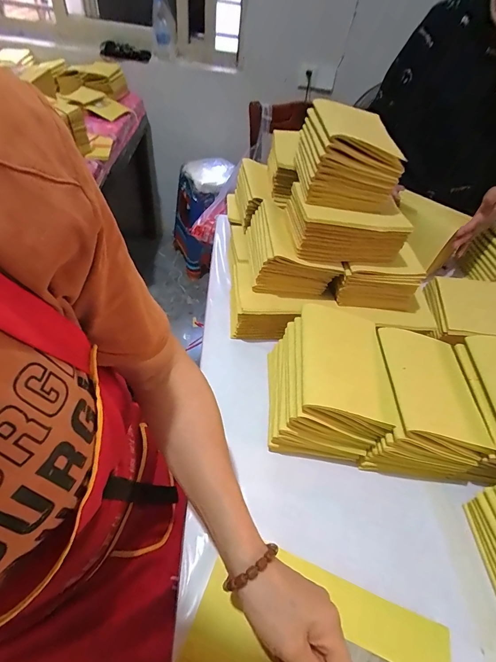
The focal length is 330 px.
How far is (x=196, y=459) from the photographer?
0.298m

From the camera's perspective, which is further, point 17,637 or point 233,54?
point 233,54

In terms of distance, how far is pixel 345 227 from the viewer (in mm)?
460

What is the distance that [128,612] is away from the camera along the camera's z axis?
1.201 ft

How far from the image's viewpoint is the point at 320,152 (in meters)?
0.433

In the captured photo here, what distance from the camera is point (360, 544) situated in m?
0.402

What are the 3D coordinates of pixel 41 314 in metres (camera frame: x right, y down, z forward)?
(-0.113, -0.009, 0.182)

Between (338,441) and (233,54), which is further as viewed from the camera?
(233,54)

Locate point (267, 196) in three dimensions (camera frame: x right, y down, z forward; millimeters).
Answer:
(36, -253, 623)

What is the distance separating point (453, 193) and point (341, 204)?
542 millimetres

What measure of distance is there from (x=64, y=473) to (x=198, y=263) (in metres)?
1.917

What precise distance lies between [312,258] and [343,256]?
0.049 metres

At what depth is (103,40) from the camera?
1.631m

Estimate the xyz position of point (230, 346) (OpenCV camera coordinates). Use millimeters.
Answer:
(-31, 27, 596)

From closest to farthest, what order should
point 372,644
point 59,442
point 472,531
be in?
point 59,442, point 372,644, point 472,531

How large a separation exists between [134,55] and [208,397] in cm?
198.3

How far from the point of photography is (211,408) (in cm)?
33.0

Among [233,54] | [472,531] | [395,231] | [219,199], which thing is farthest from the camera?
[233,54]

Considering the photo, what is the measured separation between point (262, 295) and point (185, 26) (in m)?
1.714

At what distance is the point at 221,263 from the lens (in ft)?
2.319

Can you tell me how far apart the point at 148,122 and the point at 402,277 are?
1765mm

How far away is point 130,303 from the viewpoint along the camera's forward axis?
24.9cm

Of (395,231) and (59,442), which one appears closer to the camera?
(59,442)
